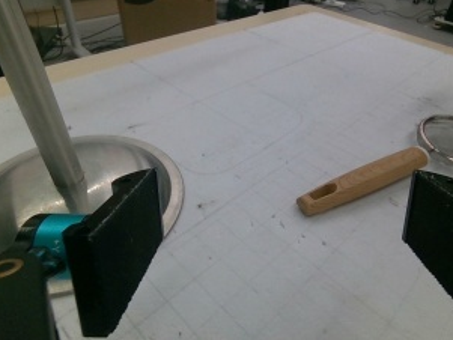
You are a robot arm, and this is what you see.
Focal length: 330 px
Operator: Depth of the wooden handle from the viewer? No need to be exact.
Robot: 25 centimeters
Operator: Tell me how wide the wooden handle is. No need to be exact.
Robot: 2 centimeters
